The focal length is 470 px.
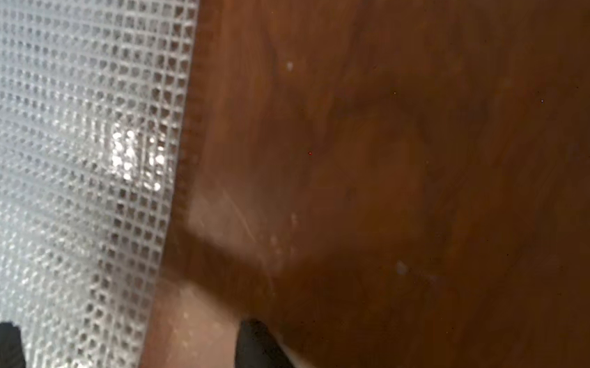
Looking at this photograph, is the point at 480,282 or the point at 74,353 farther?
the point at 74,353

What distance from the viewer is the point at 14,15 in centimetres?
9.7

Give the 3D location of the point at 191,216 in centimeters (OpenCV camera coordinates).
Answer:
(-2.4, 0.7, 10.8)

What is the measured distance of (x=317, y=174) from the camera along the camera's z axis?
0.101 metres

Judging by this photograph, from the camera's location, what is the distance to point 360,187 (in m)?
0.101

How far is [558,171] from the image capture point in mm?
95

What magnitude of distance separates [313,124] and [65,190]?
0.062 m

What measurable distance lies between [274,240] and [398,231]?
0.077 ft

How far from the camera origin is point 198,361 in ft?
0.388

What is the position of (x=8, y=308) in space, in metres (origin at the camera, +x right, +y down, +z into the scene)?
(-0.079, 0.034, 0.122)

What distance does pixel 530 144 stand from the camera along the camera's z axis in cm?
9.4

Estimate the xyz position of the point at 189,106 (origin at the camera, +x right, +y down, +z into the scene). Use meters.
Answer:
(-0.022, -0.015, 0.100)

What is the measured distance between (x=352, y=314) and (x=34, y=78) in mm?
86

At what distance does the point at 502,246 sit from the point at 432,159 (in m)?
0.017

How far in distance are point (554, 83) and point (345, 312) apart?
5.3 cm

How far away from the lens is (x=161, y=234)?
4.34 inches

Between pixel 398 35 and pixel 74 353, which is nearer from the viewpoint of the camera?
pixel 398 35

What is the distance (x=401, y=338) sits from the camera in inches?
4.25

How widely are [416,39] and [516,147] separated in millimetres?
23

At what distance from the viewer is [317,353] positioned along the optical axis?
11.2 centimetres
